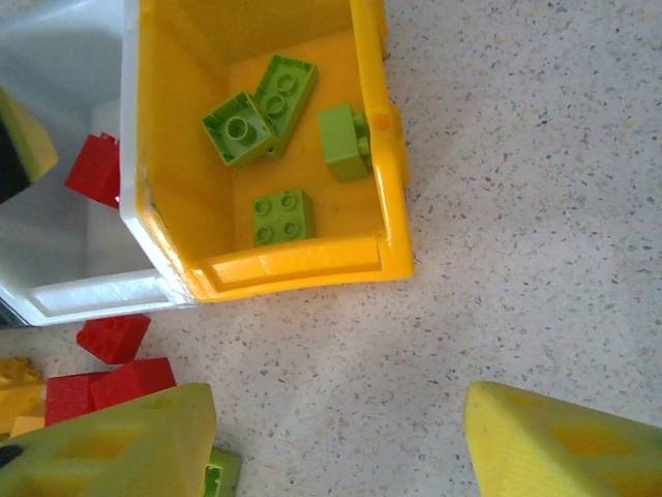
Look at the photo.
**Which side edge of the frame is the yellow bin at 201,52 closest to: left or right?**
left

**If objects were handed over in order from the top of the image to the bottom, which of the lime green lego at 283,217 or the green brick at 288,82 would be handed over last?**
the lime green lego

